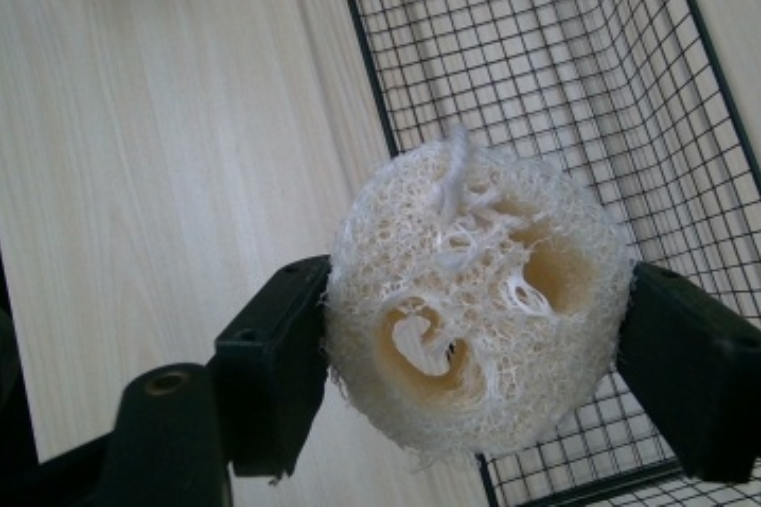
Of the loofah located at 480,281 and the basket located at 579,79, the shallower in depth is the loofah.
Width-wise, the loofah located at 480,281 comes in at 2.0 inches.
